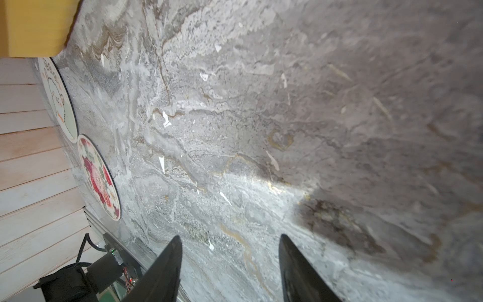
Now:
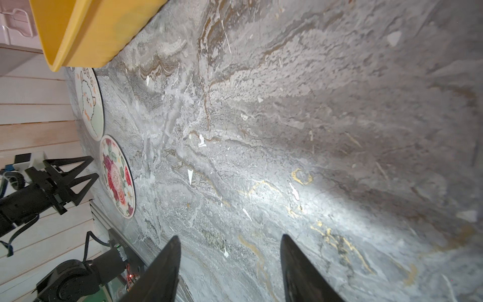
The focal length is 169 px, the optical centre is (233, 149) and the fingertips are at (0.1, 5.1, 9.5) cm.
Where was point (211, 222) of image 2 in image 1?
[191, 213]
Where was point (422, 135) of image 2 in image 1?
[441, 38]
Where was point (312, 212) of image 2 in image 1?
[297, 184]
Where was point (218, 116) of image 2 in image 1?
[176, 83]
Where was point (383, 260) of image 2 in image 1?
[392, 233]
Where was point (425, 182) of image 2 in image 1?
[449, 112]
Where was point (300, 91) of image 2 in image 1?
[264, 20]
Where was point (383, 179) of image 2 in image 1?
[385, 121]
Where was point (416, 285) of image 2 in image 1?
[441, 262]
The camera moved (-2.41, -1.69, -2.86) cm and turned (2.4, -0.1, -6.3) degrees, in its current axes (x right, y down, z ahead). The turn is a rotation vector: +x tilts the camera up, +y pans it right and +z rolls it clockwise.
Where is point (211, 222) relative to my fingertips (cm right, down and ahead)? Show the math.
Match in image 1: (191, 213)
Lens distortion: small
With the camera's turn undone = (191, 213) rotated by (-2.4, 0.1, 6.3) degrees = (183, 216)
Shift in x = 183 - 211 = -28 px
Pixels from centre = 183 - 233 = -50 px
Depth = (focal length · move right - pixels from centre · move ahead) / shift = (169 · (-2.41) - (-50) · (-2.86)) / (-28) = (-407.29 - 143) / (-28) = -550.29 / (-28) = 19.7 cm
Right of the camera ≈ -2.5 cm
Down from the camera ≈ 7.9 cm
Offset = (right, down, depth) - fingertips = (-2.5, 7.9, 19.7) - (0.1, 5.1, 9.5) = (-2.6, 2.8, 10.2) cm
Between the fingers? no
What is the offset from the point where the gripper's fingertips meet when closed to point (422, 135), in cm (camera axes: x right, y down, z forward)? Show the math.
Match in image 1: (441, 38)
Lens distortion: small
With the camera's turn undone = (441, 38) rotated by (-2.4, 0.1, 6.3) degrees = (447, 70)
Shift in y = 70 - 135 = -65 px
Pixels from centre = 70 - 149 = -79 px
Depth = (focal length · move down - pixels from centre · move ahead) / shift = (169 · (-1.69) - (-79) · (-2.86)) / (-65) = (-285.61 - 225.94) / (-65) = -511.55 / (-65) = 7.9 cm
Right of the camera = (x - centre x) · depth / focal length = (422 - 233) · 7.9 / 169 = 8.8 cm
Down from the camera = (y - centre y) · depth / focal length = (135 - 149) · 7.9 / 169 = -0.7 cm
Offset = (right, down, depth) - fingertips = (8.8, -0.7, 7.9) - (0.1, 5.1, 9.5) = (8.7, -5.8, -1.6) cm
Between the fingers? no
